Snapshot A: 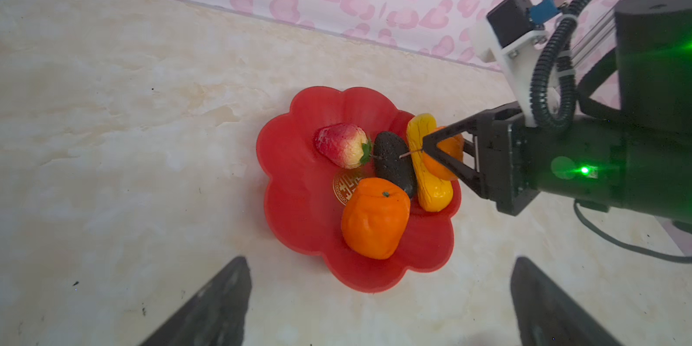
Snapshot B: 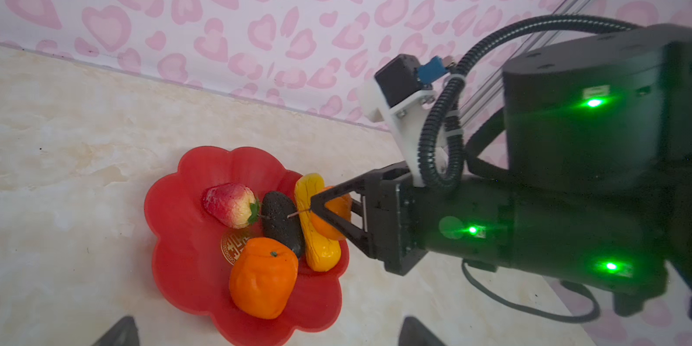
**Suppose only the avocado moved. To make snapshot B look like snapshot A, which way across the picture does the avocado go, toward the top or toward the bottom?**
toward the top

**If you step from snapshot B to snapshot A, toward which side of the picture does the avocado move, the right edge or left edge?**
right edge

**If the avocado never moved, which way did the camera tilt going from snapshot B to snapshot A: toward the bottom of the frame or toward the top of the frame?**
toward the bottom of the frame

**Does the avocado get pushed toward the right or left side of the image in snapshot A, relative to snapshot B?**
right

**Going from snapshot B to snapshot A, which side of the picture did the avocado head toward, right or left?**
right

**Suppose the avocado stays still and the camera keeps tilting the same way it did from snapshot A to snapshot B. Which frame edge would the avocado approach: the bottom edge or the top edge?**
the bottom edge

